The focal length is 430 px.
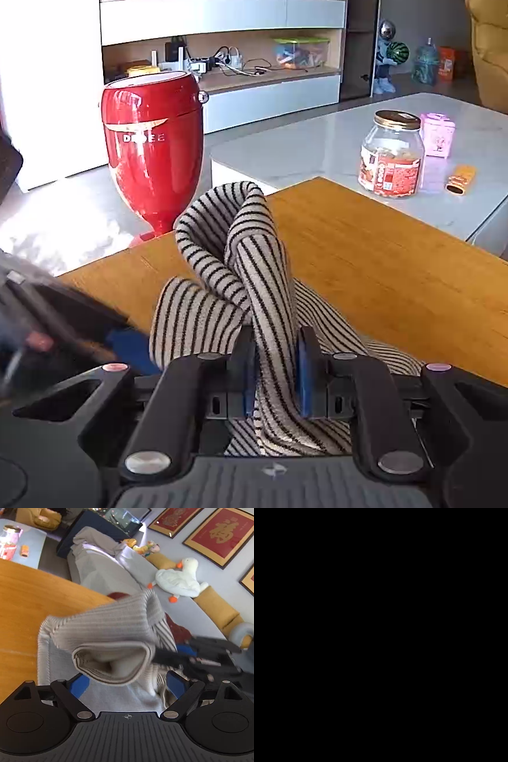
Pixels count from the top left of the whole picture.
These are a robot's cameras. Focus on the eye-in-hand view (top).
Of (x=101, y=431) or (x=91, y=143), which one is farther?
(x=91, y=143)

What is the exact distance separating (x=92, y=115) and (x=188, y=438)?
6.430 feet

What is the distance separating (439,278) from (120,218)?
132.9 cm

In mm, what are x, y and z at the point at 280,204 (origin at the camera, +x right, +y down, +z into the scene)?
(29, -55, 482)

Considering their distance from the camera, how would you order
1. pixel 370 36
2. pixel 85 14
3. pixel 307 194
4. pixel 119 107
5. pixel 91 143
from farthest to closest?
pixel 370 36, pixel 91 143, pixel 85 14, pixel 119 107, pixel 307 194

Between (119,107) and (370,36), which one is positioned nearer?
(119,107)

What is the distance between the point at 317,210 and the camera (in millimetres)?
472

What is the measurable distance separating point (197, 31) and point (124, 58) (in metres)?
0.405

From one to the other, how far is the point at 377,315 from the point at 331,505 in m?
0.293

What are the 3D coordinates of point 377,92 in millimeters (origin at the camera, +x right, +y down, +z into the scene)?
(972, -1277, 3143)

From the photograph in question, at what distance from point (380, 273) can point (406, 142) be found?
1.403 ft

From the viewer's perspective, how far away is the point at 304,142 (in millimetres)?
996

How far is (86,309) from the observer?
8.23 inches

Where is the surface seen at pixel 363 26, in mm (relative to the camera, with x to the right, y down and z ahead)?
(782, -1647, 2734)

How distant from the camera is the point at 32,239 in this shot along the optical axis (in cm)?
139.9

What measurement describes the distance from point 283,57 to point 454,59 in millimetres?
2530

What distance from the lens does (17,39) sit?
1.416 meters

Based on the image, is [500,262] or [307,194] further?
[307,194]

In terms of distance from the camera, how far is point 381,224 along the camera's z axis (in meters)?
0.447

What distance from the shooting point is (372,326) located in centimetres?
31.9

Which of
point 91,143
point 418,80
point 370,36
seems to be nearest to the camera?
point 91,143

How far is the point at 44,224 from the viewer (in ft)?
4.838
